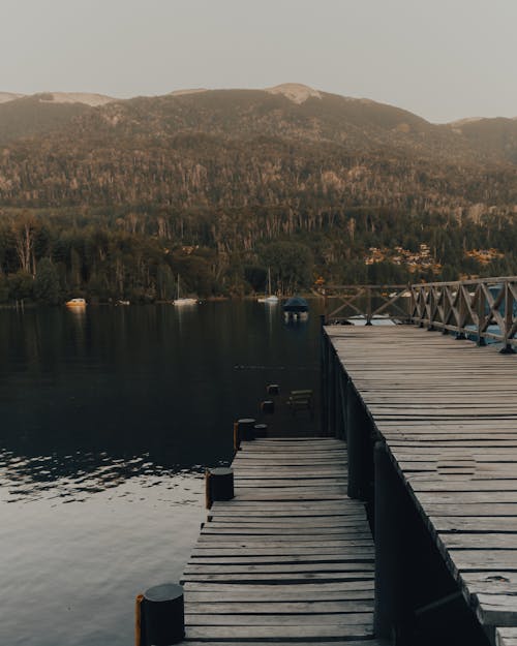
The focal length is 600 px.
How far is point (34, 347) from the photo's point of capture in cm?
6369

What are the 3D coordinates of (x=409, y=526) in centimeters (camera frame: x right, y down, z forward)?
(149, 200, 591)

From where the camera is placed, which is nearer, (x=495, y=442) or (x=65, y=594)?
(x=495, y=442)

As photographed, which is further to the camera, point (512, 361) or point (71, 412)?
point (71, 412)

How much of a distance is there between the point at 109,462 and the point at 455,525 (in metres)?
21.9

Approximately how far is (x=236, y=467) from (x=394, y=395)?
16.7 feet

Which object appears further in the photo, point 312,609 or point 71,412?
point 71,412

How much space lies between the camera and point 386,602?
591cm

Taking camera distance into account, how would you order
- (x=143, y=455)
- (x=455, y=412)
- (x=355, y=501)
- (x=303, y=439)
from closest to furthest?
(x=455, y=412) → (x=355, y=501) → (x=303, y=439) → (x=143, y=455)

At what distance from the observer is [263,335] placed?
72.7 m

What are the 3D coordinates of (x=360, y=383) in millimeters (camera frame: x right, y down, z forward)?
(1735, 1039, 10234)

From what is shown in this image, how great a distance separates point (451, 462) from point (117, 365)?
47.4 m

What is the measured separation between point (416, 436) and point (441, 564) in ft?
14.8

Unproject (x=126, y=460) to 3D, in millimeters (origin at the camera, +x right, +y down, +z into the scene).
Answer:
(-5371, 5602, 24469)

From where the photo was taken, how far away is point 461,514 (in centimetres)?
423

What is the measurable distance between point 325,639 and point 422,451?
7.23 feet

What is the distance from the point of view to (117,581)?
554 inches

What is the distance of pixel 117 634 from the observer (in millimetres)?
11875

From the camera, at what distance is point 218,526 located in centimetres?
938

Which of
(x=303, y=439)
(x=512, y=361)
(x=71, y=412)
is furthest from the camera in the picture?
(x=71, y=412)

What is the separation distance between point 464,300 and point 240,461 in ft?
25.0

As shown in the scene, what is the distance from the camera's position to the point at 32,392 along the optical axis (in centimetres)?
3925

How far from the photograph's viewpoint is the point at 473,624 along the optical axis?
7758 millimetres
